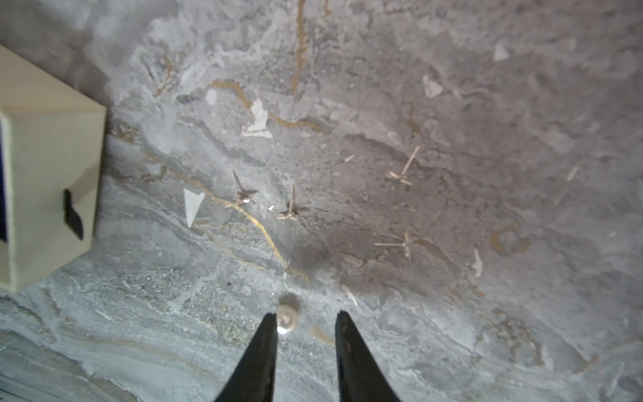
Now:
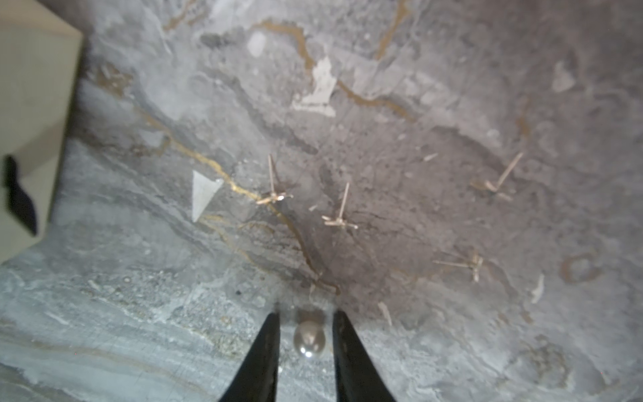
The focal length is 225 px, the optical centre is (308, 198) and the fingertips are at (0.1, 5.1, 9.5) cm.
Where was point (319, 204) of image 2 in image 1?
[275, 204]
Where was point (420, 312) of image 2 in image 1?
[378, 292]
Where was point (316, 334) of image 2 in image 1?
[291, 315]
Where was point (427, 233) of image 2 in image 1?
[364, 220]
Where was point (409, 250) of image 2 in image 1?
[353, 236]
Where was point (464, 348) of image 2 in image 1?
[429, 326]
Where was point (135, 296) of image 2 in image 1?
[155, 292]
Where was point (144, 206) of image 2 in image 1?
[154, 219]
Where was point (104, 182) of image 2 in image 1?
[127, 203]
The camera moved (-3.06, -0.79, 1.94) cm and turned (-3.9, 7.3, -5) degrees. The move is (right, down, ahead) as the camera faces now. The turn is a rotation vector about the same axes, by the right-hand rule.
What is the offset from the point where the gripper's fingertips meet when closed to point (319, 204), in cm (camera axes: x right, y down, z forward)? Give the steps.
Same point in image 1: (275, 204)
Lens distortion: small
With the camera's turn undone = (275, 204) rotated by (3.9, -7.3, 5) degrees = (245, 184)
Disparity in x = 245 - 319 = -74 px
Pixels from centre = 245 - 308 = -63 px
Depth = (focal length · move right - pixels from centre · move ahead) / disparity = (225 · (-3.06) - (-63) · 1.94) / (-74) = (-688.5 - (-122.22)) / (-74) = -566.28 / (-74) = 7.7 cm
Right of the camera = (x - centre x) · depth / focal length = (319 - 308) · 7.7 / 225 = 0.4 cm
Down from the camera = (y - centre y) · depth / focal length = (204 - 198) · 7.7 / 225 = 0.2 cm
Offset = (right, down, depth) - fingertips = (0.4, 0.2, 7.7) - (0.1, 5.1, 9.5) = (0.3, -4.9, -1.8) cm
Between the fingers? no
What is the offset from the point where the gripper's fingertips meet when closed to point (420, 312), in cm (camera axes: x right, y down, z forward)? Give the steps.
Same point in image 1: (378, 292)
Lens distortion: small
With the camera's turn undone = (378, 292) rotated by (3.9, -7.3, 5) degrees = (339, 276)
Disparity in x = 339 - 420 = -81 px
Pixels from centre = 339 - 308 = 31 px
Depth = (focal length · move right - pixels from centre · move ahead) / disparity = (225 · (-3.06) - 31 · 1.94) / (-81) = (-688.5 - 60.14) / (-81) = -748.64 / (-81) = 9.2 cm
Right of the camera ≈ 4.6 cm
Down from the camera ≈ 4.4 cm
Offset = (right, down, depth) - fingertips = (4.6, 4.4, 9.2) - (0.1, 5.1, 9.5) = (4.5, -0.7, -0.3) cm
Between the fingers? maybe
